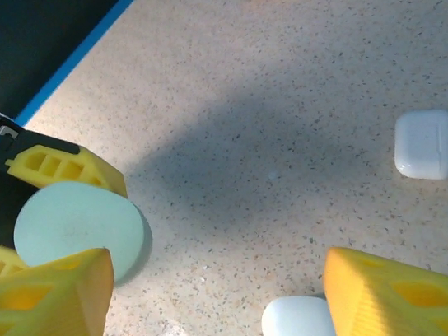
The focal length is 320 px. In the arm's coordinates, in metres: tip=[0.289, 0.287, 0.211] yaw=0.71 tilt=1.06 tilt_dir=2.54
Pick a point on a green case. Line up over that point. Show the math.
Green case: pixel (80, 228)
Where the gripper would land: (321, 308)
Offset right in the image ≈ -0.068 m
Offset up in the image ≈ 0.022 m
Image right, in the arm's axes = (cos(yaw), sin(yaw)) = (cos(0.71), sin(0.71)) = (0.758, 0.652)
Image up, in the arm's axes = (-sin(yaw), cos(yaw)) = (-0.652, 0.758)
Move = offset right * image right + offset up * image up = -0.068 * (0.758, 0.652) + 0.022 * (-0.652, 0.758) = (-0.066, -0.028) m
New position = tip + move = (0.289, 0.287) + (-0.066, -0.028) = (0.223, 0.259) m
Length of the move = sqrt((-0.066)^2 + (-0.028)^2) = 0.072 m
Already lined up (within 0.02 m)? 0.072 >= 0.02, so no
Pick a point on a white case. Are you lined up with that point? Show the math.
White case: pixel (428, 144)
Where the gripper would land: (321, 308)
Offset right in the image ≈ 0.101 m
Offset up in the image ≈ 0.111 m
Image right, in the arm's axes = (cos(yaw), sin(yaw)) = (cos(0.71), sin(0.71)) = (0.758, 0.652)
Image up, in the arm's axes = (-sin(yaw), cos(yaw)) = (-0.652, 0.758)
Move = offset right * image right + offset up * image up = 0.101 * (0.758, 0.652) + 0.111 * (-0.652, 0.758) = (0.004, 0.150) m
New position = tip + move = (0.289, 0.287) + (0.004, 0.150) = (0.293, 0.437) m
Length of the move = sqrt(0.004^2 + 0.150^2) = 0.150 m
Lined up (within 0.02 m)? 0.150 >= 0.02, so no
